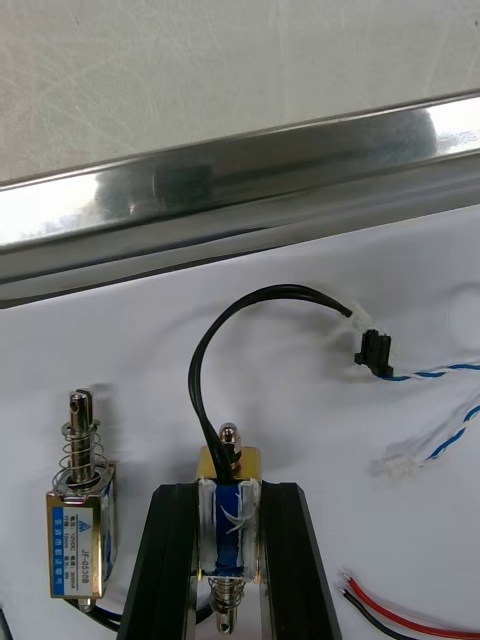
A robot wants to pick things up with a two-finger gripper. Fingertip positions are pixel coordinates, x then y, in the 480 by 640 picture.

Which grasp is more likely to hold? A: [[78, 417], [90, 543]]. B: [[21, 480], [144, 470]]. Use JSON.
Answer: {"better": "B", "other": "too_narrow"}

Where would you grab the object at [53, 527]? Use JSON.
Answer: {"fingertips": [[12, 486], [154, 478]]}

